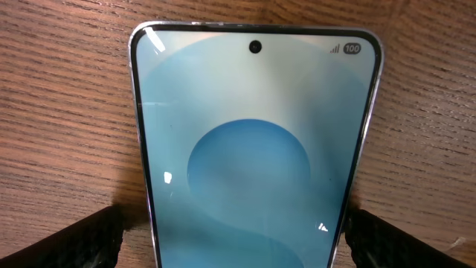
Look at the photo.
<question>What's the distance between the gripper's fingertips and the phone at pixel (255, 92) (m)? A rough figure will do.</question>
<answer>approx. 0.05 m</answer>
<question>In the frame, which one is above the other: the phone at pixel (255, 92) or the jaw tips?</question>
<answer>the phone at pixel (255, 92)</answer>
